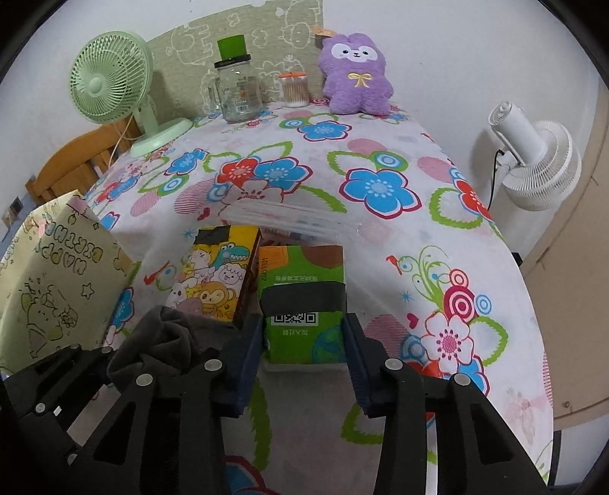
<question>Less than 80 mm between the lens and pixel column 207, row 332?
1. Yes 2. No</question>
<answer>2.</answer>
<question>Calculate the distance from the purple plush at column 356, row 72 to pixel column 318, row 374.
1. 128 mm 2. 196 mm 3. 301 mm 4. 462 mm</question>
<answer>4.</answer>
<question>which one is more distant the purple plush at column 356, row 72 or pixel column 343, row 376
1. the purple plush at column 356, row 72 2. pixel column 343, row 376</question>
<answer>1.</answer>
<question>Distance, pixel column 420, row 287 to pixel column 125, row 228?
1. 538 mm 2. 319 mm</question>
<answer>2.</answer>
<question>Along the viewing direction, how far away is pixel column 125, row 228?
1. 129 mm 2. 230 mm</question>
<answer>2.</answer>
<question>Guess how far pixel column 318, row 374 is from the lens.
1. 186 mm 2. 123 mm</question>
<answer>2.</answer>
